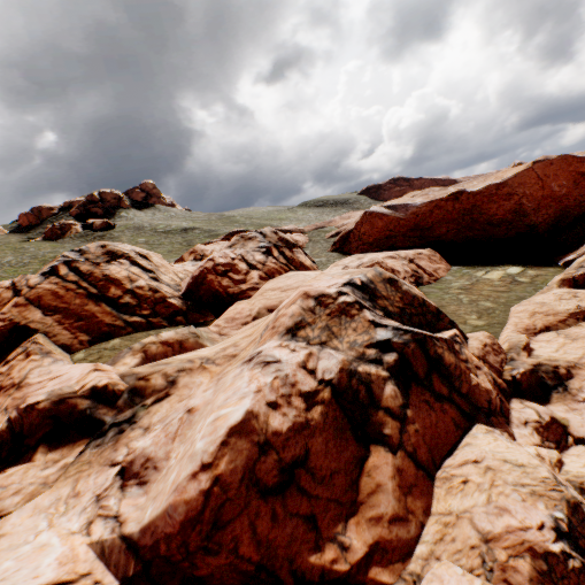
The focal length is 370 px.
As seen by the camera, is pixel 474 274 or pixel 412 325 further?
pixel 474 274

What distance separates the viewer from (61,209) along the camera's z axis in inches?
3156

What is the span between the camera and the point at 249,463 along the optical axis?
9.26 metres

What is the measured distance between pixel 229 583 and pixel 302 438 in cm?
355

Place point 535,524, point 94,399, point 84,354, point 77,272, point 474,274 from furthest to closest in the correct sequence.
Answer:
point 474,274 → point 77,272 → point 84,354 → point 94,399 → point 535,524

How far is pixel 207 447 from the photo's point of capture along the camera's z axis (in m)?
9.52

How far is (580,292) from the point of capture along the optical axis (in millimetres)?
22300

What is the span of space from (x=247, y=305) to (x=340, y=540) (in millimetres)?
21035

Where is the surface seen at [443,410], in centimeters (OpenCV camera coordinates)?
(513, 401, 1239)

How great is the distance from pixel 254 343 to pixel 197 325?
48.4ft

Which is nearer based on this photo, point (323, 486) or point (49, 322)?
point (323, 486)

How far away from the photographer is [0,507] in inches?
528

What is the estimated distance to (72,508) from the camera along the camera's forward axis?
12.4m

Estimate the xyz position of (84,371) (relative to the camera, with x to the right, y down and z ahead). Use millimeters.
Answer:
(-10579, 4023, 19515)

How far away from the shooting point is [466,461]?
10.4 m

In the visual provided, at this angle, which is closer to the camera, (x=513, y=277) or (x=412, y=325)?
(x=412, y=325)

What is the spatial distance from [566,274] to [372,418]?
22516mm

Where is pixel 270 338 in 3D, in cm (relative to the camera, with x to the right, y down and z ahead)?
(-85, 183, 1494)

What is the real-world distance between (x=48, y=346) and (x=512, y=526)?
27.8m

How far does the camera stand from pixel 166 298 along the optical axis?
3140cm

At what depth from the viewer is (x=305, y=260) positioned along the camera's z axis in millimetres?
39657

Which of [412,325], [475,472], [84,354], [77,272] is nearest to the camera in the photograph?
[475,472]

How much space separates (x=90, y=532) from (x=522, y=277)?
3471 centimetres
